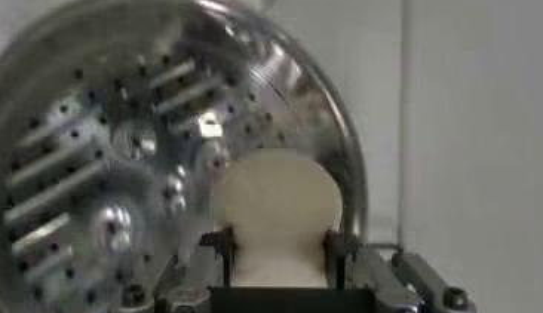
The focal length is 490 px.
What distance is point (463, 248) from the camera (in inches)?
21.58

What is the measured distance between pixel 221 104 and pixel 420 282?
286mm

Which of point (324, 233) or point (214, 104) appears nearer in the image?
point (324, 233)

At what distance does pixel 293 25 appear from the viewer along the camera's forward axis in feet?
2.18

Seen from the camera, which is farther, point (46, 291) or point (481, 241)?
point (481, 241)

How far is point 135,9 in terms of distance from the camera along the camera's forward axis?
14.83 inches

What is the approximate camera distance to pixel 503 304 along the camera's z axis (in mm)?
485

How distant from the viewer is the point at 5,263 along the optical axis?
1.115ft

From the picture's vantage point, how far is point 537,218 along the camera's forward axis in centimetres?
47.6

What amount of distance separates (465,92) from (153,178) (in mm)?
404

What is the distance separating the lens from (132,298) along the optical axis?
0.500 feet

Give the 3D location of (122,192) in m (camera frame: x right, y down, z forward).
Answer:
(-0.117, 0.027, 0.381)

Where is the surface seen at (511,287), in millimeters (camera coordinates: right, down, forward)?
(228, 124, 483)

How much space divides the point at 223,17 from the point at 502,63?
34.1 cm

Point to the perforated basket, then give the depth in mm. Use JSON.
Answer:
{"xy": [58, 193], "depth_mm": 366}

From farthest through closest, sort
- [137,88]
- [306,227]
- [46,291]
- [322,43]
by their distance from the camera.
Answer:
[322,43], [137,88], [46,291], [306,227]

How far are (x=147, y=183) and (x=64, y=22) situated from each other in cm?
13.5

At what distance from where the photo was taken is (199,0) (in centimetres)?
38.2
